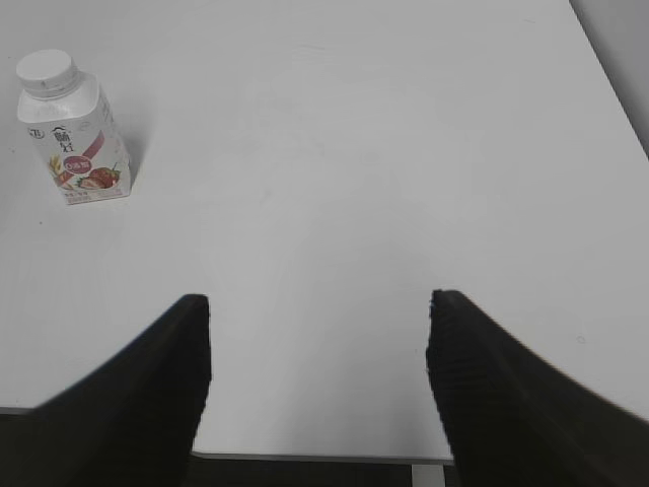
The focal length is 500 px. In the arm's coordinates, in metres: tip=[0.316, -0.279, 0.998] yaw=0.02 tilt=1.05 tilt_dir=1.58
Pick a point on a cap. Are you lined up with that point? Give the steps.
Cap: at (46, 68)
Spot straight below the gripper: below the picture
Error right in the picture ≈ -0.184 m
Error up in the picture ≈ 0.245 m
Picture right, in the arm's axes = (cos(yaw), sin(yaw)) = (cos(0.02), sin(0.02)) = (1.000, 0.020)
Picture up, in the arm's axes = (-sin(yaw), cos(yaw)) = (-0.020, 1.000)
Move = error right × picture right + error up × picture up = -0.184 × (1.000, 0.020) + 0.245 × (-0.020, 1.000) = (-0.189, 0.241) m
Target = tip + move = (0.316, -0.279) + (-0.189, 0.241) = (0.127, -0.038) m
Distance to move = √((-0.189)² + 0.241²) = 0.306 m
Lined up (within 0.02 m)? 0.306 ≥ 0.02, so no
